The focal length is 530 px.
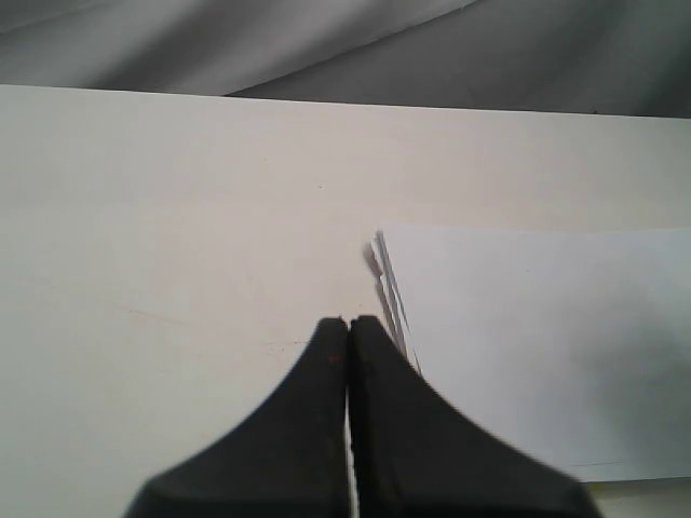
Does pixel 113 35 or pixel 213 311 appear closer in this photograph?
pixel 213 311

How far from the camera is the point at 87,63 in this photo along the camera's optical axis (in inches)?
34.24

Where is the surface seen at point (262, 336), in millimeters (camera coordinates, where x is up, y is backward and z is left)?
(-66, -347, 53)

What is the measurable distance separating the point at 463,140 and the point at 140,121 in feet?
1.197

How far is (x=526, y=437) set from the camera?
30.2 cm

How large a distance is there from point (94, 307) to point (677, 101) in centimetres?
119.1

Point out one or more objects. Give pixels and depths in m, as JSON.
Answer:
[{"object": "paper", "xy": [540, 345], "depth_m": 0.360}]

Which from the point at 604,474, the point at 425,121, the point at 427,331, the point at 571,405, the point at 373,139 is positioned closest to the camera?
the point at 604,474

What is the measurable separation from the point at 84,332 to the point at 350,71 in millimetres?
749

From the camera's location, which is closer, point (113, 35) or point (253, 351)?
point (253, 351)

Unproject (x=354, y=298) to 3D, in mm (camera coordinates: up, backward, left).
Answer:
(-46, -385, -8)

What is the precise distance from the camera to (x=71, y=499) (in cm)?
25.4

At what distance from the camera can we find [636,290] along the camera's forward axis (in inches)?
16.60

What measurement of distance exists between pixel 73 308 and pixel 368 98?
0.759 meters

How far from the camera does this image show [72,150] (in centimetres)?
51.6

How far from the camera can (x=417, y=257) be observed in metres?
0.420

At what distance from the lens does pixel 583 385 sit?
1.103 ft

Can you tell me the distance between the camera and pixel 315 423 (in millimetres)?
73
